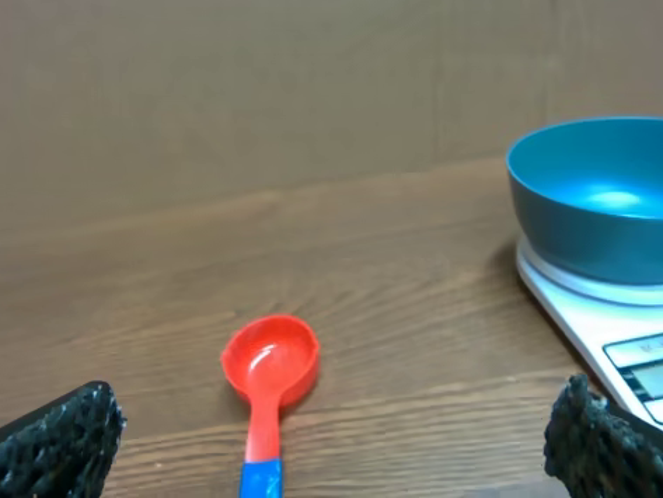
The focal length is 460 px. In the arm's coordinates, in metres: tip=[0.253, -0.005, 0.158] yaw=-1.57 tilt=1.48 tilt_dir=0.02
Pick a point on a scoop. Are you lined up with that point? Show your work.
Scoop: at (271, 355)
Going straight down, the gripper lands: below the picture
Error right in the picture ≈ -0.072 m
Error up in the picture ≈ 0.177 m
Picture right, in the arm's axes = (cos(yaw), sin(yaw)) = (cos(-1.57), sin(-1.57)) = (0.001, -1.000)
Picture up, in the arm's axes = (-sin(yaw), cos(yaw)) = (1.000, 0.001)
Move = error right * picture right + error up * picture up = -0.072 * (0.001, -1.000) + 0.177 * (1.000, 0.001) = (0.177, 0.072) m
Goal = tip + move = (0.253, -0.005) + (0.177, 0.072) = (0.430, 0.067) m
Distance to move = sqrt(0.177^2 + 0.072^2) = 0.191 m
Lined up (within 0.02 m)? 0.191 >= 0.02, so no
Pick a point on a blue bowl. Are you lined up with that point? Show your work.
Blue bowl: at (646, 194)
Going straight down, the gripper lands: below the picture
Error right in the picture ≈ 0.238 m
Error up in the picture ≈ 0.279 m
Picture right, in the arm's axes = (cos(yaw), sin(yaw)) = (cos(-1.57), sin(-1.57)) = (0.001, -1.000)
Picture up, in the arm's axes = (-sin(yaw), cos(yaw)) = (1.000, 0.001)
Move = error right * picture right + error up * picture up = 0.238 * (0.001, -1.000) + 0.279 * (1.000, 0.001) = (0.279, -0.238) m
Goal = tip + move = (0.253, -0.005) + (0.279, -0.238) = (0.532, -0.243) m
Distance to move = sqrt(0.279^2 + (-0.238)^2) = 0.367 m
Lined up (within 0.02 m)? 0.367 >= 0.02, so no
